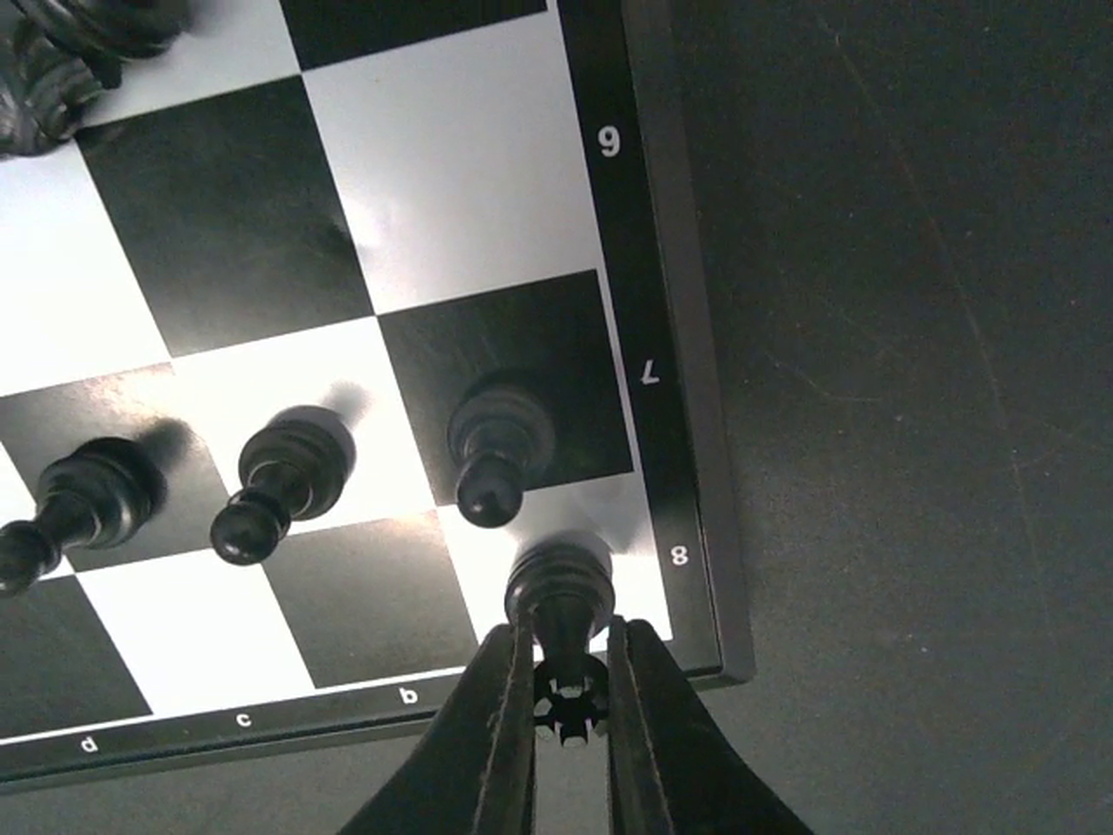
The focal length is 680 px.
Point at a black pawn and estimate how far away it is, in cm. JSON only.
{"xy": [98, 494], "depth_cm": 9.9}
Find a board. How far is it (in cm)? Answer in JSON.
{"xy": [357, 209], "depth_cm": 9.0}
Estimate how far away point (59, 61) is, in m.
0.08
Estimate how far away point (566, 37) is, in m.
0.08
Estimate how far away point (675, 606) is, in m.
0.11
